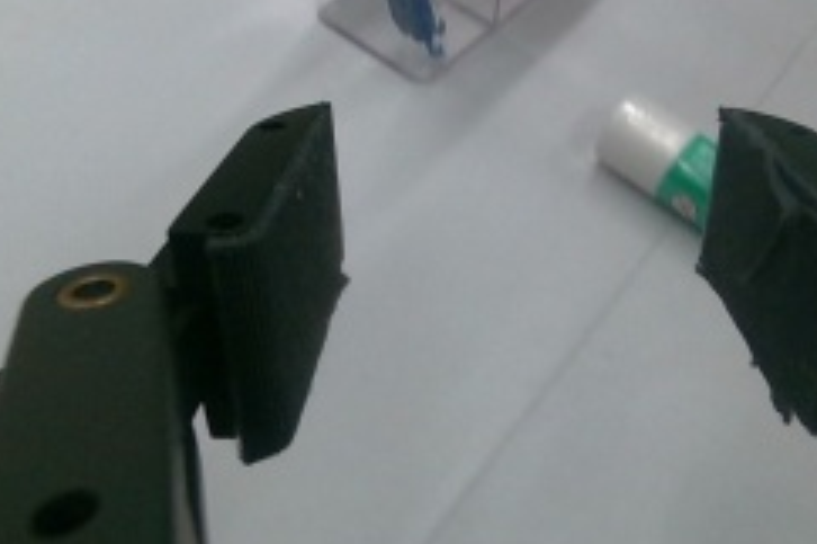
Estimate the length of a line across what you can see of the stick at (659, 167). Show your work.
Real size: about 2.4 cm
Edge pixels: (644, 190), (687, 126)
Size in the image = sqrt((687 - 644)^2 + (190 - 126)^2) = 77 px
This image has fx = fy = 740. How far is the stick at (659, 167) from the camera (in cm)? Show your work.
Depth = focal length * real size / size in the image = 740 * 2.4 / 77 = 23.1 cm
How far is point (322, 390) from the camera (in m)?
0.20
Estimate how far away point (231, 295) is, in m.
0.08
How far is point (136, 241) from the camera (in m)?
0.23
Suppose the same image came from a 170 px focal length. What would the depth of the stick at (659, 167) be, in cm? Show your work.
Depth = focal length * real size / size in the image = 170 * 2.4 / 77 = 5.3 cm
